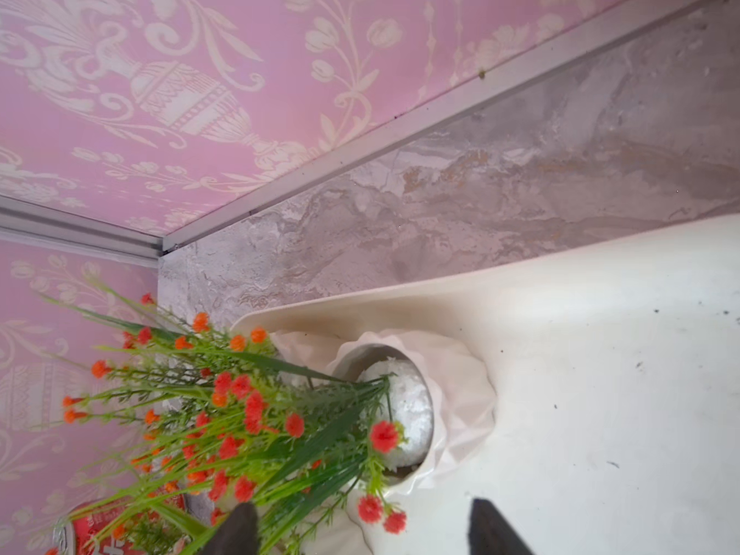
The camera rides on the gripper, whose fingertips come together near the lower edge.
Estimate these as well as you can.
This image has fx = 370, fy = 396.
- how far is the hand from the potted gypsophila at the finger tips
I need it in inches. Leave out the unit.
= 3.0
